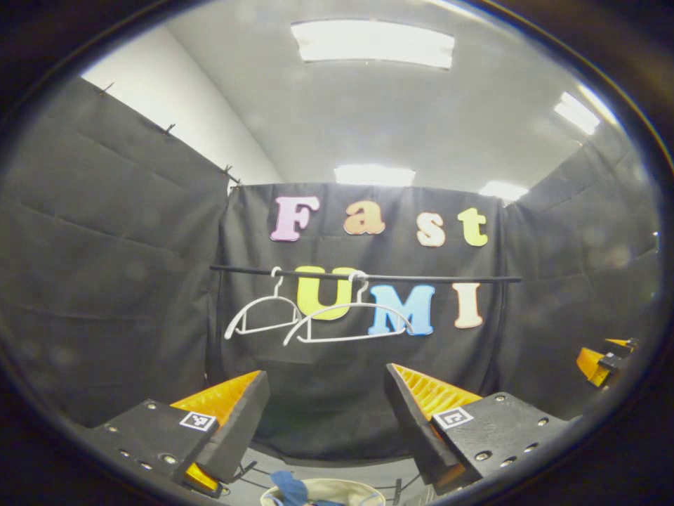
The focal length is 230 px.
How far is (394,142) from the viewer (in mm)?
2605

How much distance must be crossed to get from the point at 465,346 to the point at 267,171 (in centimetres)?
328.6

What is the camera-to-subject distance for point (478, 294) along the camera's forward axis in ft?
3.736

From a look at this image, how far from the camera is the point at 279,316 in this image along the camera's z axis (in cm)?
116.0

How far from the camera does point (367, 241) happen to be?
52.30 inches

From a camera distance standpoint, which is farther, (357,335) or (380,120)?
(380,120)

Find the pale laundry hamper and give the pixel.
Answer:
(352, 488)

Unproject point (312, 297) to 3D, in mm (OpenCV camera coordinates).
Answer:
(-136, 279, 1209)

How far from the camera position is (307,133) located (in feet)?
8.629

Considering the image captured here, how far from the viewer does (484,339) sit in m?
1.019

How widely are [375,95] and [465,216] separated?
1.876 metres

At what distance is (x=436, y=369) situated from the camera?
99.0cm

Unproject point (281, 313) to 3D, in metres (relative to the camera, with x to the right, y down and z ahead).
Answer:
(-0.305, 0.380, 1.166)

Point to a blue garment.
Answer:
(291,487)

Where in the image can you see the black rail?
[437,279]

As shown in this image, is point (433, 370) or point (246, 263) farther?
point (246, 263)

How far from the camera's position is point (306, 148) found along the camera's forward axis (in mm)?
2935

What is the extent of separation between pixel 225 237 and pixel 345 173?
2.232 m

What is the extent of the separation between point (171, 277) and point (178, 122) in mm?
1774

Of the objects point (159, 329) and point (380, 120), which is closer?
point (159, 329)
